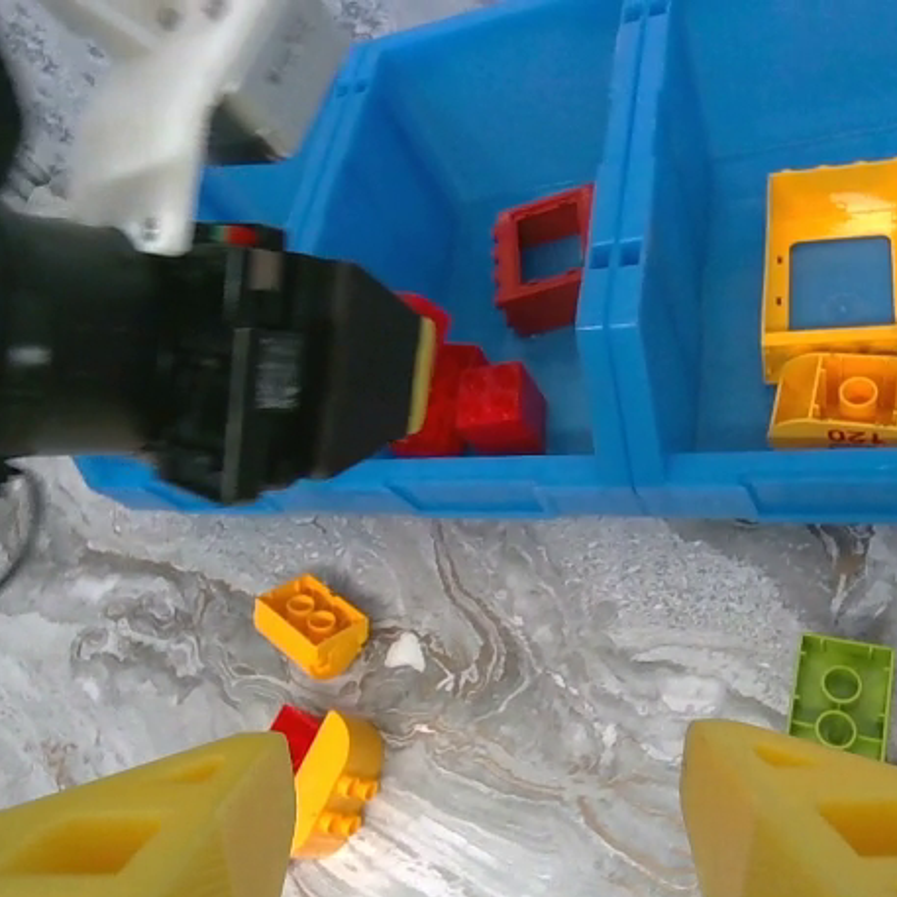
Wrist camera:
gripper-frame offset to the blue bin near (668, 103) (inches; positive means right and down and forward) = 3, -3, 11
